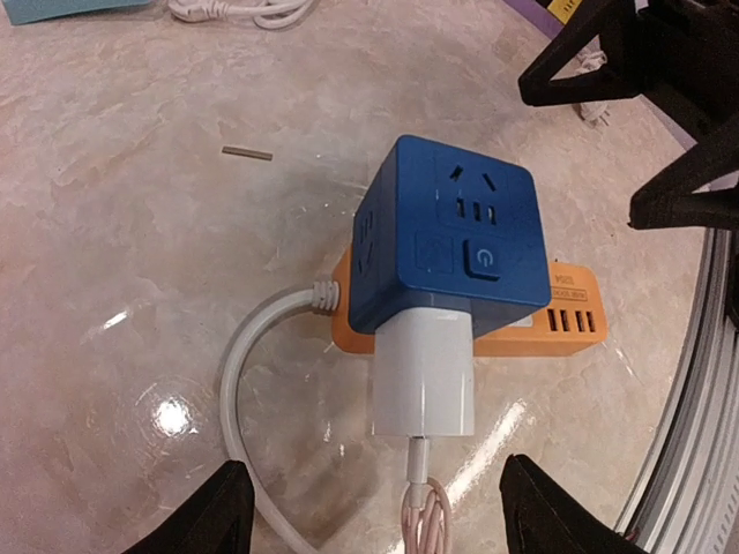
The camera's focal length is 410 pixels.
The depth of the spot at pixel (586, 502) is 20 centimetres.
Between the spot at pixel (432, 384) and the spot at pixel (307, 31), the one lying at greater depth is the spot at pixel (307, 31).
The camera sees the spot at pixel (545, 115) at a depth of 34 centimetres.
